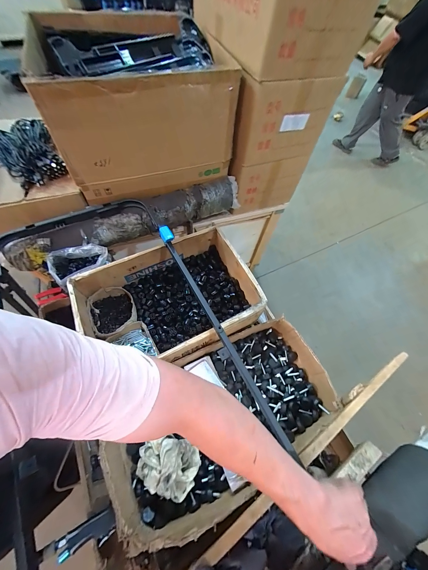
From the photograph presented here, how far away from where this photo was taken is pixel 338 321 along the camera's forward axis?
1.74m

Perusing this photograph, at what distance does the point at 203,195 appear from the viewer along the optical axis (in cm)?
86.4

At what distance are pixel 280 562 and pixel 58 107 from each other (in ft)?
3.67

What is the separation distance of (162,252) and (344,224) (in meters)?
1.69

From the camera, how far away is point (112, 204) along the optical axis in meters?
0.76

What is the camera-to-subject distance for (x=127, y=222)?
76.9 centimetres

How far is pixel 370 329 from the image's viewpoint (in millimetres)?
1659

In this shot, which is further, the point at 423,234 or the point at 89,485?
the point at 423,234

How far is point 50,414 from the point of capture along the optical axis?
19.2cm

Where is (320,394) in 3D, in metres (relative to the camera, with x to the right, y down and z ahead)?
(0.316, 0.327, 0.644)

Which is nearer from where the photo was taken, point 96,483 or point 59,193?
point 96,483

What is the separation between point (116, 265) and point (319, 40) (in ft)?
2.87

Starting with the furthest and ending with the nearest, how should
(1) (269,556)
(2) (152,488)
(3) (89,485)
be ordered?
(3) (89,485)
(2) (152,488)
(1) (269,556)

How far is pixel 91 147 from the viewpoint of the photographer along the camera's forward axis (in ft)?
2.10

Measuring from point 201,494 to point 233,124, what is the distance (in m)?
1.09

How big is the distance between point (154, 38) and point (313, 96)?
0.60 meters

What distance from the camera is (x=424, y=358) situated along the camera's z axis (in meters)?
1.59

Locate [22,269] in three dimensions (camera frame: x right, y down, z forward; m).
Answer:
(-0.643, -0.053, 0.725)

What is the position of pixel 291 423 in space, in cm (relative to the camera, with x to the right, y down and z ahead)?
(21.9, 39.1, 61.3)

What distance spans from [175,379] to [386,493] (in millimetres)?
529

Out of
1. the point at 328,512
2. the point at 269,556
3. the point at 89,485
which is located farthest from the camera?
the point at 89,485

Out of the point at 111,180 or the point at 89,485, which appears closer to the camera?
the point at 89,485

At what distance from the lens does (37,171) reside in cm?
75.1
